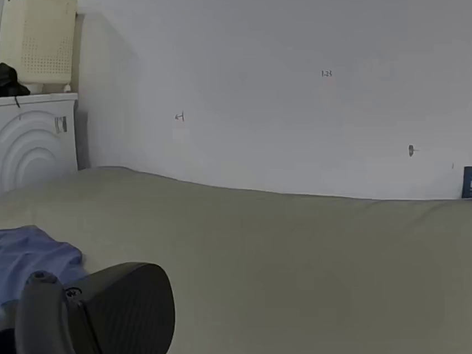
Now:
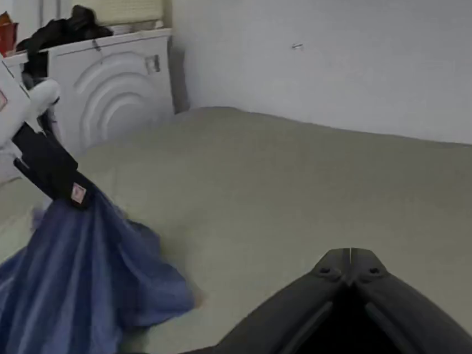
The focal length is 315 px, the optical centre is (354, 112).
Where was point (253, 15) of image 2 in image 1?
[146, 88]
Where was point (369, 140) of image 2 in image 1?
[235, 193]
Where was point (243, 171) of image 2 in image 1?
[133, 214]
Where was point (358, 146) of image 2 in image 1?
[224, 198]
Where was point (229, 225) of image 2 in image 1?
[121, 247]
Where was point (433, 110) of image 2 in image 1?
[288, 168]
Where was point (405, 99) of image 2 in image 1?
[265, 160]
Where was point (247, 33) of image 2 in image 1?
[140, 102]
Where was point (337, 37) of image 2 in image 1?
[211, 109]
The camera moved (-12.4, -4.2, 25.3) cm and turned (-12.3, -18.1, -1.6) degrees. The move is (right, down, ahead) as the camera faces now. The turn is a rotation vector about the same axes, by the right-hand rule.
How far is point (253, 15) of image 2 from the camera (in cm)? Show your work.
In image 1: (146, 88)
Lens distortion: too large to triangulate
Depth by eye ≈ 113.7 cm
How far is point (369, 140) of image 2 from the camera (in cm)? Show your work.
In image 1: (235, 193)
Lens distortion: too large to triangulate
Depth by eye ≈ 96.1 cm
